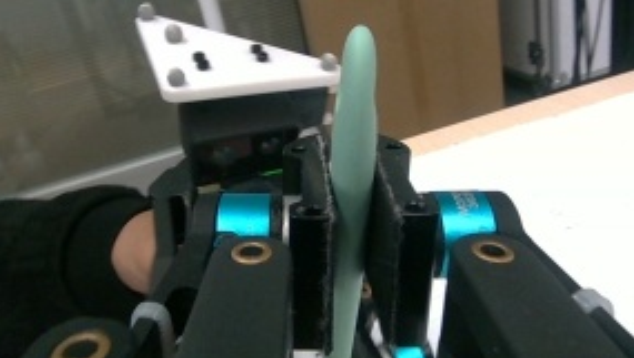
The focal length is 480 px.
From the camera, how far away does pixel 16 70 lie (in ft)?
7.442

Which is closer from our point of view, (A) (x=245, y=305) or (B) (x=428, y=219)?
(A) (x=245, y=305)

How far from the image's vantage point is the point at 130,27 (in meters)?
2.327

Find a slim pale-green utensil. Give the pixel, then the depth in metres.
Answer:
(354, 92), 0.094 metres

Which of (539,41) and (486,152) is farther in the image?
(539,41)

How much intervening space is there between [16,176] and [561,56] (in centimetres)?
268.9

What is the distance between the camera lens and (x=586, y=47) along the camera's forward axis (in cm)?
125.8

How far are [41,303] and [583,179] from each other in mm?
464

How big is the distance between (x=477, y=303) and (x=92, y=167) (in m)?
2.774

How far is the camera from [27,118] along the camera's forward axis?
2371 millimetres

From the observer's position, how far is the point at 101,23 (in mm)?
2285

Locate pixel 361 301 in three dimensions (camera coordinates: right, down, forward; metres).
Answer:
(0.015, 0.041, 0.167)

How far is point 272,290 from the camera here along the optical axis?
0.064 metres

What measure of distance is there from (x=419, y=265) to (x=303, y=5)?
6.236 feet

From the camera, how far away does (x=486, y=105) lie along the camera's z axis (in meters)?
2.027

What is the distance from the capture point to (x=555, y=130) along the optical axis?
571mm

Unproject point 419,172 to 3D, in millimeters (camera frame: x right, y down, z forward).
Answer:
(114, -8, 550)

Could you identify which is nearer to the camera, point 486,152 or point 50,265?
point 50,265
